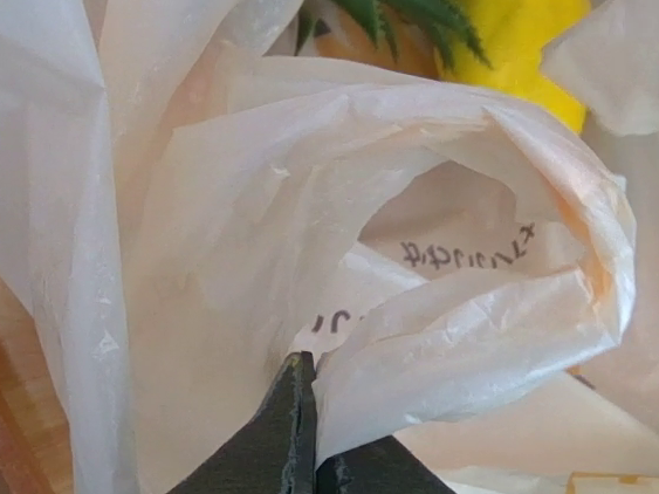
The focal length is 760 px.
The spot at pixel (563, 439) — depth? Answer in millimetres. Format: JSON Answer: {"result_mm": 230}
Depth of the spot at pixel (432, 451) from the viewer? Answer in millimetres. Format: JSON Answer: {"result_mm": 223}
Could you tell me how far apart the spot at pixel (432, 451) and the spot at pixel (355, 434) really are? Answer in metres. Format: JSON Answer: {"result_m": 0.131}
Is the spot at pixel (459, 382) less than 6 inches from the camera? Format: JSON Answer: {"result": true}
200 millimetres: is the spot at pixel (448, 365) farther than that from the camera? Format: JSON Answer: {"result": false}
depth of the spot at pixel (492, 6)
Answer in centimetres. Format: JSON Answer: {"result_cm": 27.8}
